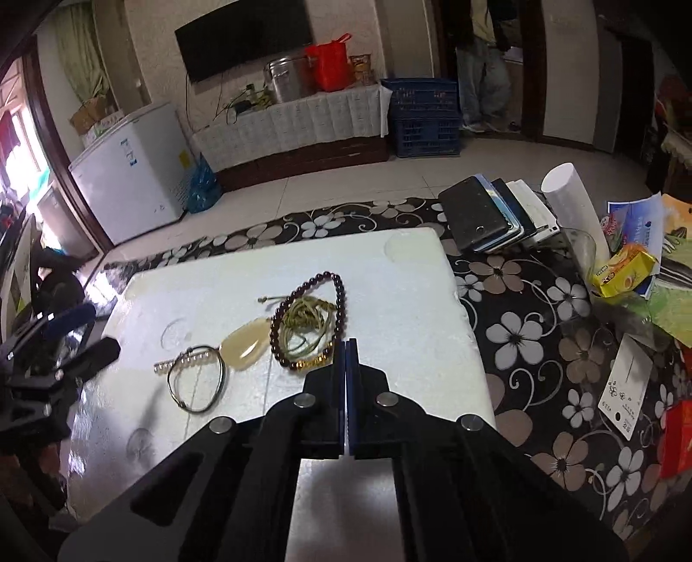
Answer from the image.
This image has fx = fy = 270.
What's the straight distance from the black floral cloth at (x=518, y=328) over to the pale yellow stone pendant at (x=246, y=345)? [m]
0.25m
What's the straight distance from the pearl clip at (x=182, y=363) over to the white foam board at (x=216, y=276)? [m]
0.09m
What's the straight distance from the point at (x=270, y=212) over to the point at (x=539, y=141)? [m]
2.34m
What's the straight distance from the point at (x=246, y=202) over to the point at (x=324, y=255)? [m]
1.44m
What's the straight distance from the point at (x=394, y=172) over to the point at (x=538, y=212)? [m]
1.23m
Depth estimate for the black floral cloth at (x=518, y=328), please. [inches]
9in
